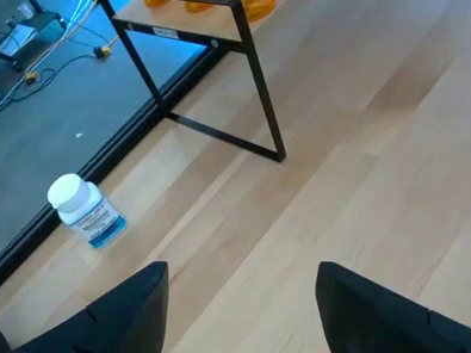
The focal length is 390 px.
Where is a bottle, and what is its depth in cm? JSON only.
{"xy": [90, 215], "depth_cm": 40.8}
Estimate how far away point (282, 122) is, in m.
0.456
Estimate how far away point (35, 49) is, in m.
3.098
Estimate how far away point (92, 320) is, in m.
0.072
